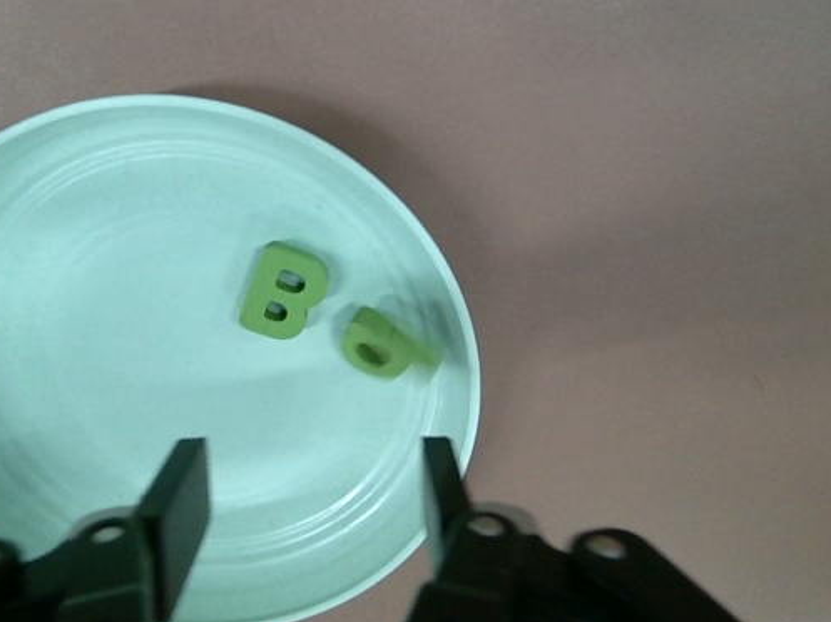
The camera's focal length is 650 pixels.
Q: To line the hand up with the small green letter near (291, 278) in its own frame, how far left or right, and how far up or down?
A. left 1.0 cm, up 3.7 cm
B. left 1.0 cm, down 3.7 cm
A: A
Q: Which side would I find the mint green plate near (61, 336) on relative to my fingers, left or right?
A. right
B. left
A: B
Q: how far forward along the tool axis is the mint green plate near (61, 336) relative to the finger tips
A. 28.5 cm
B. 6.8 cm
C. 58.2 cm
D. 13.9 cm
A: B
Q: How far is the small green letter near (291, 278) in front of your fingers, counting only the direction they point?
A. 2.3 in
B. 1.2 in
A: A
